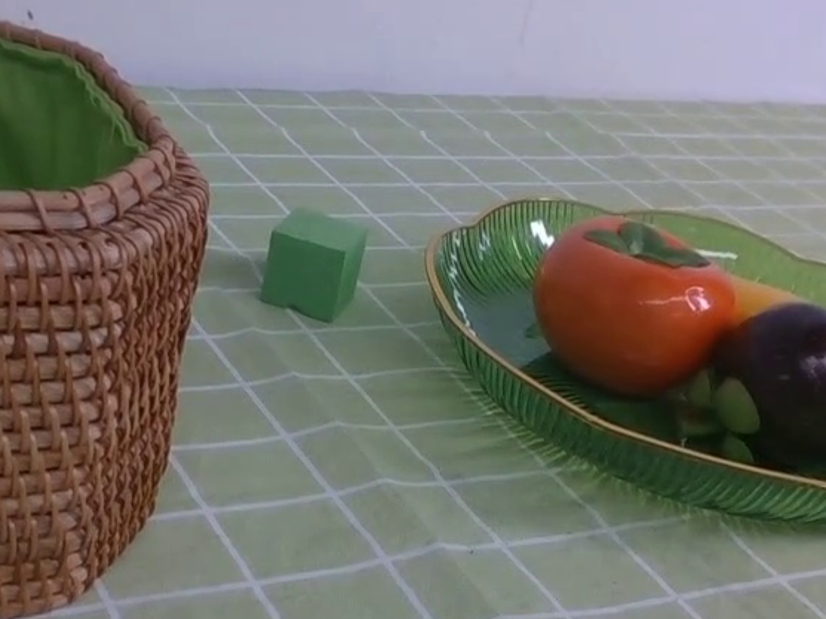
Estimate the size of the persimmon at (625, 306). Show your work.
True size: about 8.1 cm
Endpoints: (544, 252), (706, 360)
Size in the image = sqrt((706 - 544)^2 + (360 - 252)^2) = 195 px
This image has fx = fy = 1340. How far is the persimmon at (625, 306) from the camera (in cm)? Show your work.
Distance = focal length * true size / size in the image = 1340 * 8.1 / 195 = 55.7 cm
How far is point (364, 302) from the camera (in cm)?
58.7
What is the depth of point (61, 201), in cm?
32.4
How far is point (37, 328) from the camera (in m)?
0.33
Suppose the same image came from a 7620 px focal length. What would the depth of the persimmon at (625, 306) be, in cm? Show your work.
Distance = focal length * true size / size in the image = 7620 * 8.1 / 195 = 316.5 cm
